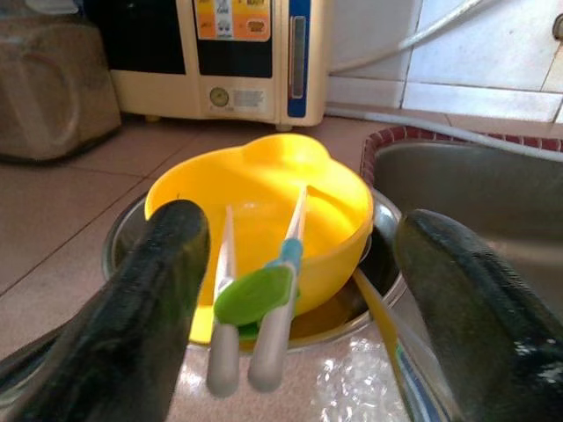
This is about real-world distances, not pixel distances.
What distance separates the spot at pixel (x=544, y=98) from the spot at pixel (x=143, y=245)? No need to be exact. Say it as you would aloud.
Five hundred twenty-seven millimetres
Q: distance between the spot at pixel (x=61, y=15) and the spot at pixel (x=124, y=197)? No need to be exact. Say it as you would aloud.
One hundred fifty-three millimetres
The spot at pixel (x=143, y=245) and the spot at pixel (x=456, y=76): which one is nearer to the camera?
The spot at pixel (x=143, y=245)
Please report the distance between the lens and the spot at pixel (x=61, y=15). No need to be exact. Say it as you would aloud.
Two hundred seventy-seven millimetres
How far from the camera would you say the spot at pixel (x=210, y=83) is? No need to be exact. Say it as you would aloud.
Three hundred thirty-seven millimetres
